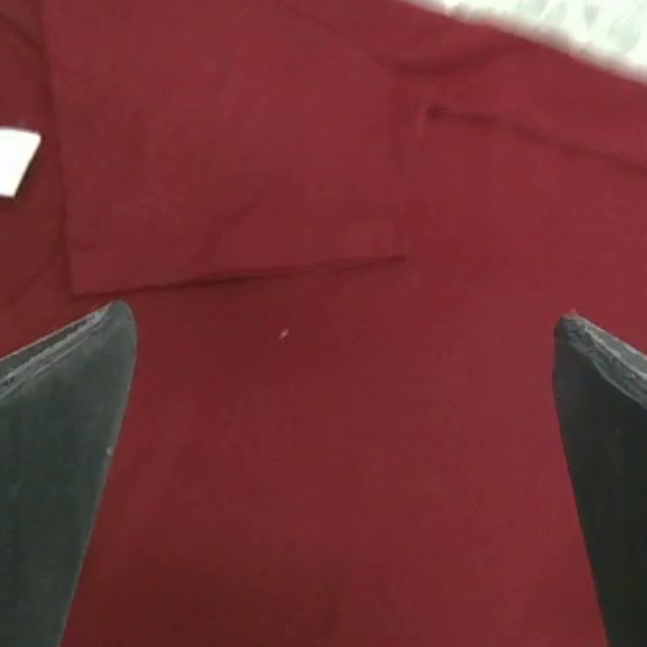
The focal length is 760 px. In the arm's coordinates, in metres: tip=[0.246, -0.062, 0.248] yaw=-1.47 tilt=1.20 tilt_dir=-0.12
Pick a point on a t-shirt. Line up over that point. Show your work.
T-shirt: pixel (345, 194)
Going straight down, the gripper lands at: (110, 389)
Gap right in the picture: about 0.114 m
Gap up in the picture: about 0.111 m
Picture right, in the arm's axes = (cos(yaw), sin(yaw)) = (cos(-1.47), sin(-1.47)) = (0.101, -0.995)
Picture up, in the arm's axes = (-sin(yaw), cos(yaw)) = (0.995, 0.101)
Move = gap right * picture right + gap up * picture up = 0.114 * (0.101, -0.995) + 0.111 * (0.995, 0.101) = (0.122, -0.102) m
Goal = tip + move = (0.246, -0.062) + (0.122, -0.102) = (0.368, -0.164) m
Distance to move = sqrt(0.122^2 + (-0.102)^2) = 0.159 m
Already lined up (within 0.02 m)? 0.159 >= 0.02, so no
